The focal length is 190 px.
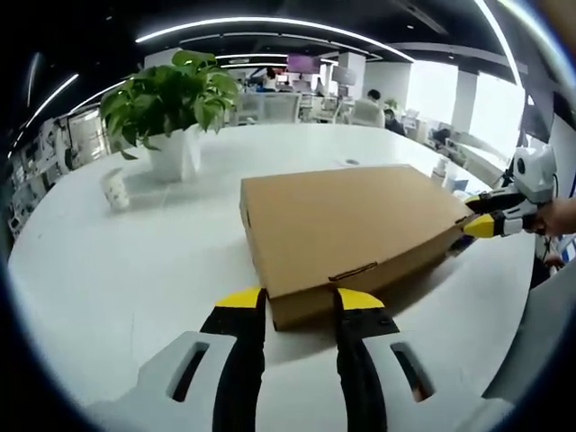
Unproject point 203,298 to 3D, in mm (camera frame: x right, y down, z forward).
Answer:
(-107, 103, 185)

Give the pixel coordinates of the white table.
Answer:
[135, 270]

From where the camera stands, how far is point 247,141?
26.08 inches

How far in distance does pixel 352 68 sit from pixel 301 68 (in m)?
3.59

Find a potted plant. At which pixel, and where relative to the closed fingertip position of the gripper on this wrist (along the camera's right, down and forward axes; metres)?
[171, 108], offset (-0.248, -0.252, 0.158)

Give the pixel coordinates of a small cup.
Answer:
[115,189]

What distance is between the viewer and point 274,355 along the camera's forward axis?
0.465 feet

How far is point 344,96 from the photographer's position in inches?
131.34

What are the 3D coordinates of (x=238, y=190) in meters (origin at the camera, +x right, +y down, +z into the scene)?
(-0.119, -0.038, 0.377)

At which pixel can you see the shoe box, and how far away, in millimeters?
[346, 229], 158 millimeters

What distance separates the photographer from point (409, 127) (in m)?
3.80

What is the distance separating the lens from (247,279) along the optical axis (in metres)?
0.21

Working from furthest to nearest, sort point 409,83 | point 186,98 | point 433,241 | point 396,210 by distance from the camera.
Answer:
point 409,83, point 186,98, point 396,210, point 433,241

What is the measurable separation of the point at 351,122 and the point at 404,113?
2.39 meters

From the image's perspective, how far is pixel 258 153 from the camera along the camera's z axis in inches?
21.99

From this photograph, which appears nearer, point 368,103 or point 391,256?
point 391,256

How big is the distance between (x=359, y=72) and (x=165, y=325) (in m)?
7.15

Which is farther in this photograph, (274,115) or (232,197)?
(274,115)

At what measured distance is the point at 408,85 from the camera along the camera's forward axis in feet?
13.32

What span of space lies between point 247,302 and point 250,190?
0.14 meters

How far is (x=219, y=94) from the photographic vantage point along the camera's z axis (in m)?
0.39
